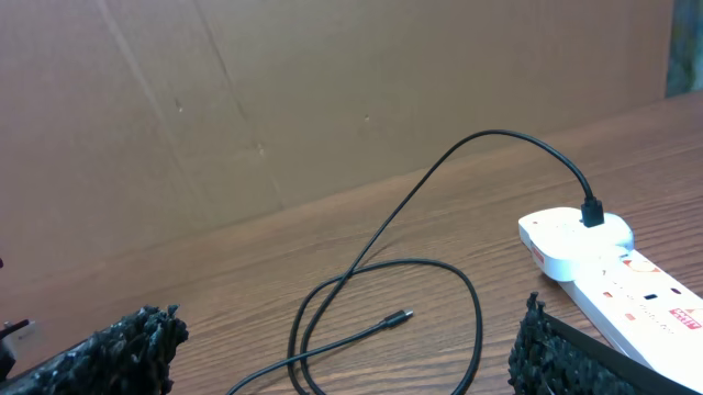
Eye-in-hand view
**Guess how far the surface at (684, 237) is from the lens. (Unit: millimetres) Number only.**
317

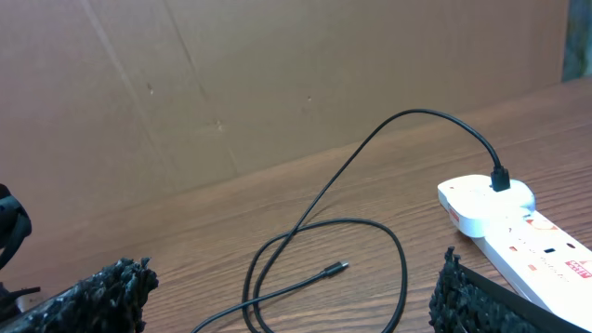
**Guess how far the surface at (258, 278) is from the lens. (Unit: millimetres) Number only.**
358

